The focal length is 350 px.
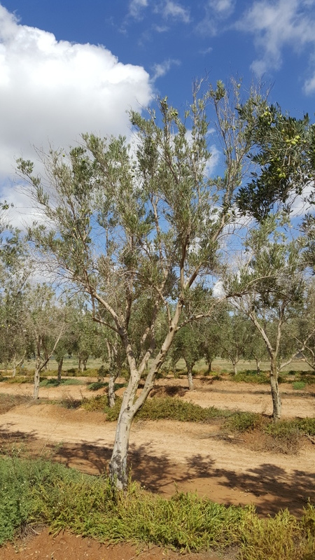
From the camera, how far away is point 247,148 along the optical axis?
8539 mm

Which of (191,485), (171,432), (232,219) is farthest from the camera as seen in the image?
(171,432)

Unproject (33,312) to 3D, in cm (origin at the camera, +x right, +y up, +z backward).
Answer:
(-910, -240, -2564)

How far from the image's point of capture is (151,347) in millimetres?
9281

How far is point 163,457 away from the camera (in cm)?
1430

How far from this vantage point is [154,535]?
21.0 feet

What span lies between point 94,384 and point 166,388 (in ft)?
27.5

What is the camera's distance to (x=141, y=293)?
951 cm

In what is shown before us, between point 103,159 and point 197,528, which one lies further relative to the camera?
point 103,159

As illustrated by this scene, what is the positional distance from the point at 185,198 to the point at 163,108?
2641 millimetres

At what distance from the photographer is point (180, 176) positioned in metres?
8.98

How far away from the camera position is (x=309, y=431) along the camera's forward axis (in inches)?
640

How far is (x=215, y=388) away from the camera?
36.5 metres

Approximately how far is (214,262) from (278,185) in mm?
2785

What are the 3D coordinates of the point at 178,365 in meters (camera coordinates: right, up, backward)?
(4.44, -17.69, -72.44)

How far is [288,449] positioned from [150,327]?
9.57 meters

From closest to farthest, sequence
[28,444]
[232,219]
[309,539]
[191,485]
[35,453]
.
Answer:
[309,539] → [232,219] → [191,485] → [35,453] → [28,444]

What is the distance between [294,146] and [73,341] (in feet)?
142

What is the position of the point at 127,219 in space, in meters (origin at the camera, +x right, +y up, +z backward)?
(-0.71, 1.41, -8.09)

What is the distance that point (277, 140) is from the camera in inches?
228

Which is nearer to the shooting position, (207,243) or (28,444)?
(207,243)

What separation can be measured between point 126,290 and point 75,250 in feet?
5.58

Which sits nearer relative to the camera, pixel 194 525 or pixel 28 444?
pixel 194 525
